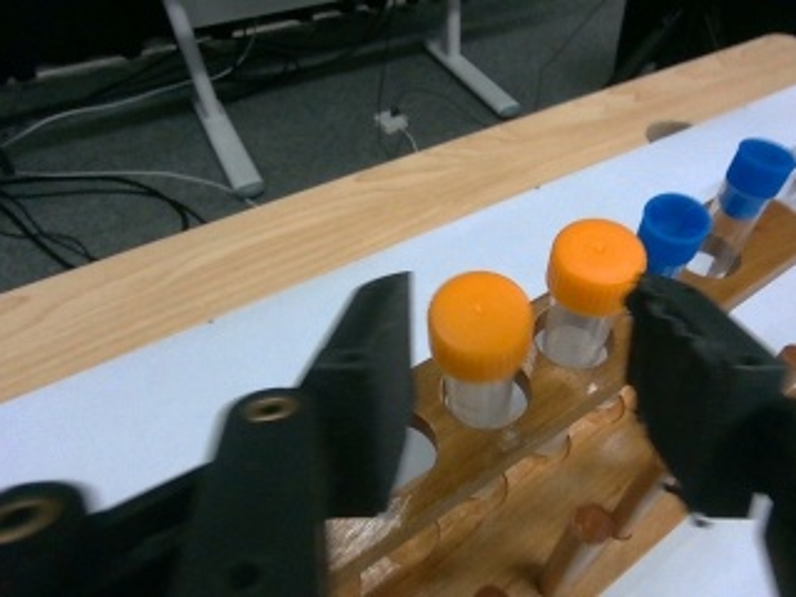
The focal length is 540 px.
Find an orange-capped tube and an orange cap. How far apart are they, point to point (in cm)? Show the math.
Orange-capped tube: at (598, 262), depth ~ 11.6 cm
Orange cap: at (481, 322), depth ~ 10.5 cm
Gap in the image plane ~ 2.8 cm
Depth gap = 11.6 - 10.5 = 1.1 cm
Distance = sqrt(gap in the image plane**2 + depth gap**2) = sqrt(2.8**2 + 1.1**2) = 3.0 cm
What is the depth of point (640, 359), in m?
0.088
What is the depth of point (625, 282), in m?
0.115
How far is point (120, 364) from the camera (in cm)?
24.1
